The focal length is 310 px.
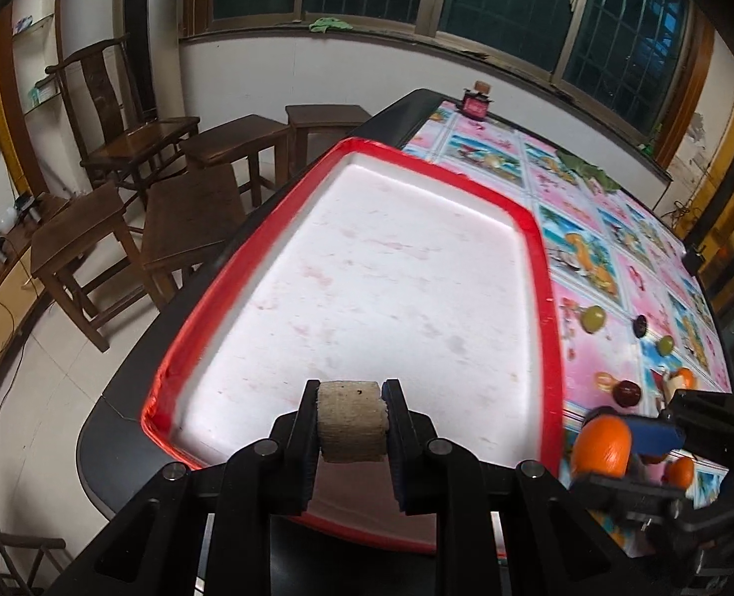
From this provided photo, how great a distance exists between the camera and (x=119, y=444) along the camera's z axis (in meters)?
0.12

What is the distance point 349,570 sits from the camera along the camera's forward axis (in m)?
0.10

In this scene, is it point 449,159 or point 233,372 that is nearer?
point 233,372

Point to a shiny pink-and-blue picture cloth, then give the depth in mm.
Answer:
(592, 242), 336 mm

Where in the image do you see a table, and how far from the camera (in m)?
[113,447], 0.113 m

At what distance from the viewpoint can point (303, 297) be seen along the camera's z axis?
198mm

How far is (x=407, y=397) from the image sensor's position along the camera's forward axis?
16.7 cm

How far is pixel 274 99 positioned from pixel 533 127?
4.285 ft

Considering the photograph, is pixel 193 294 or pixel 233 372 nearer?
pixel 233 372

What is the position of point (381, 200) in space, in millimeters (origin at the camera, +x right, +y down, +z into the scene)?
(14, -93, 282)

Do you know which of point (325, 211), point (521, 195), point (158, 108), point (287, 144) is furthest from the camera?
point (158, 108)

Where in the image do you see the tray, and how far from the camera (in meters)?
[546,331], 0.199 meters

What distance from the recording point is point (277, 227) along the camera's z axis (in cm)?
20.4

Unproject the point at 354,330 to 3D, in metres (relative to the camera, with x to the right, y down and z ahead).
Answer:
(-0.008, 0.020, 0.189)

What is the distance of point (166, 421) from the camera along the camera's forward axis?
0.12 metres

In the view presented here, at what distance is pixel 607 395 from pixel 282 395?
0.841 ft

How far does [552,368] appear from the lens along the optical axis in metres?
0.18

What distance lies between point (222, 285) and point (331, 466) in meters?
0.11

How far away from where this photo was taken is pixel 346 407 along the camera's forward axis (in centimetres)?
10.2

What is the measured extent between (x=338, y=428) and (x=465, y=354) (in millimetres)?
119
